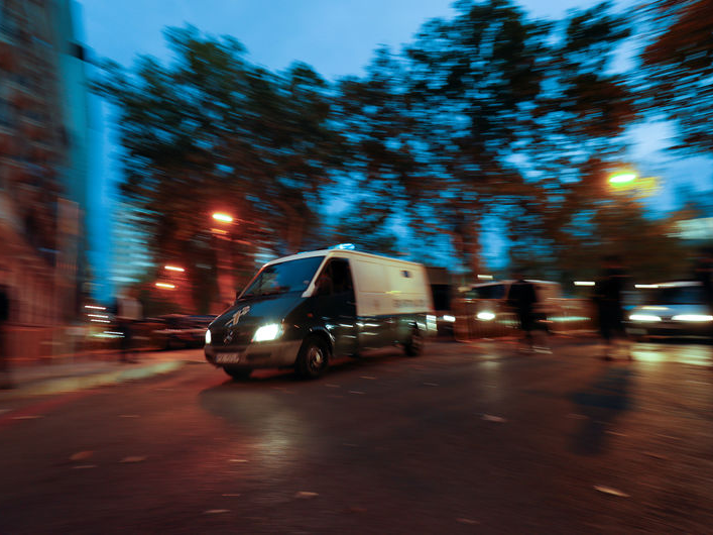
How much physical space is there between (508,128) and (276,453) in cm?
1473

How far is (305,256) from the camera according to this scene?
7.91m

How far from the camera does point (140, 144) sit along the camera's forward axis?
53.1ft

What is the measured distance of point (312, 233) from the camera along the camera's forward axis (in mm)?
21427

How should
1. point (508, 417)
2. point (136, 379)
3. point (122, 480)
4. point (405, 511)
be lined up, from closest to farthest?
point (405, 511) < point (122, 480) < point (508, 417) < point (136, 379)

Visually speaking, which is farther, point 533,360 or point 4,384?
point 533,360

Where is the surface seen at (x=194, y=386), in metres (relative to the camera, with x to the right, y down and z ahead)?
(-2.53, 1.85, 6.87)

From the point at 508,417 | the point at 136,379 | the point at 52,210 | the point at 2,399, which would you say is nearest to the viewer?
the point at 508,417

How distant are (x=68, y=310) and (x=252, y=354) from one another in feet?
38.1

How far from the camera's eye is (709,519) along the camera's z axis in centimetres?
231

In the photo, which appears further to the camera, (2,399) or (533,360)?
(533,360)

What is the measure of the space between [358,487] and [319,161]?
16441mm

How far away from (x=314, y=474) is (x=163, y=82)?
16.4 meters

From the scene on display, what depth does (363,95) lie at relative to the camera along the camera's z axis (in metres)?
17.3

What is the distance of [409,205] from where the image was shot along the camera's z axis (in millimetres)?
18482

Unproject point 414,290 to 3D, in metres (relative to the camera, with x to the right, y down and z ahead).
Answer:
(1.45, 0.56, 11.01)

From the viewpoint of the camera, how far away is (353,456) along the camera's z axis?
330cm

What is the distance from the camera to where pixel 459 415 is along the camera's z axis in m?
4.56

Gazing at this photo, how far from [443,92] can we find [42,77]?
51.0ft

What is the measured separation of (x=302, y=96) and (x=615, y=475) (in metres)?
17.3

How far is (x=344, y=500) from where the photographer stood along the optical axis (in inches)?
100

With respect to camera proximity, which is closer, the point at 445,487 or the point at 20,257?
the point at 445,487

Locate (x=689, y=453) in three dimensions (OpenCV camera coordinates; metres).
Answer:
(2.49, 1.39, 3.34)
